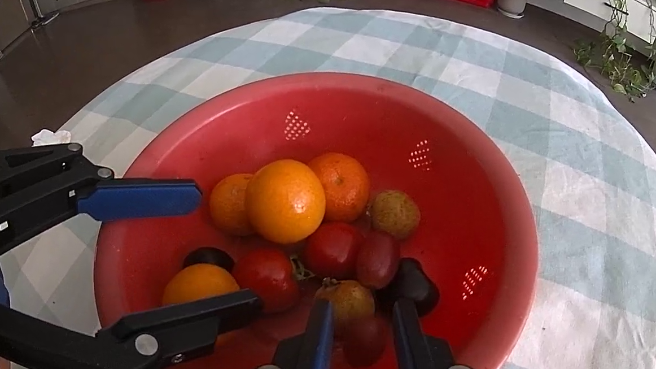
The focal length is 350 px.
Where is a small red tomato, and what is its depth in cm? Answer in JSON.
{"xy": [263, 272], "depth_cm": 15.1}
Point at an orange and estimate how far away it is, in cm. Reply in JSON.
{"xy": [285, 198], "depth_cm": 14.9}
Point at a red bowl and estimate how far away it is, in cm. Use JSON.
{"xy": [473, 241], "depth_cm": 15.7}
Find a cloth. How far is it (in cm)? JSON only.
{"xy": [630, 320], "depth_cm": 16.0}
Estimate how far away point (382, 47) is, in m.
0.323
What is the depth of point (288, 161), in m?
0.154
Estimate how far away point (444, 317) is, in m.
0.149
